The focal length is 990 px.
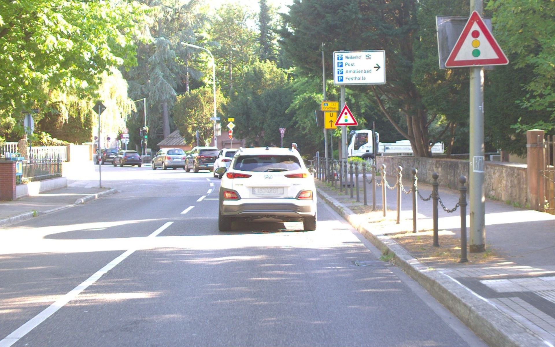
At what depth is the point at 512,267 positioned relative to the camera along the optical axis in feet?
37.9

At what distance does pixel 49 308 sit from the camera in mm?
9176

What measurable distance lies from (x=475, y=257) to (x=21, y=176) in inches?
807

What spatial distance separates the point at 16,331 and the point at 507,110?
26783 mm

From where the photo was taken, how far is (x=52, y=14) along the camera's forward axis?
99.6 ft

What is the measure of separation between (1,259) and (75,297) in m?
4.16

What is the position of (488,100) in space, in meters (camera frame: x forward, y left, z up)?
(36.10, -7.76, 2.50)

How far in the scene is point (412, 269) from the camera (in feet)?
41.2

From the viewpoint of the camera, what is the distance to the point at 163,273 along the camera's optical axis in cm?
1191

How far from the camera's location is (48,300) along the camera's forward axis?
9.84 m

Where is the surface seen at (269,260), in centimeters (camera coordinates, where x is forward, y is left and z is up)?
(1325, 8, -121)

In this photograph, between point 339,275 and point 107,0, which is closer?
point 339,275

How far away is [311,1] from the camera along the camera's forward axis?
151 feet

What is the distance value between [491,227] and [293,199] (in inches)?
139

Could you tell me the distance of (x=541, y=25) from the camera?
2721 centimetres

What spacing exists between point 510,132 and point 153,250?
20881 millimetres

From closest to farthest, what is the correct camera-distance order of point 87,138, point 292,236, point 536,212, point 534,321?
point 534,321
point 292,236
point 536,212
point 87,138

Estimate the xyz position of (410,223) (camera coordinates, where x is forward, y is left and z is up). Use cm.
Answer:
(1795, -244, -97)

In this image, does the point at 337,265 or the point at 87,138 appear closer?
the point at 337,265

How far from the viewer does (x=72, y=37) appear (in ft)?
100.0

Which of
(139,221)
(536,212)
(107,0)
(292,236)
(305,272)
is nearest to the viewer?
(305,272)

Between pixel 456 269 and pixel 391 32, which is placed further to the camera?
pixel 391 32

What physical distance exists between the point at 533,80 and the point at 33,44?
17.2 m
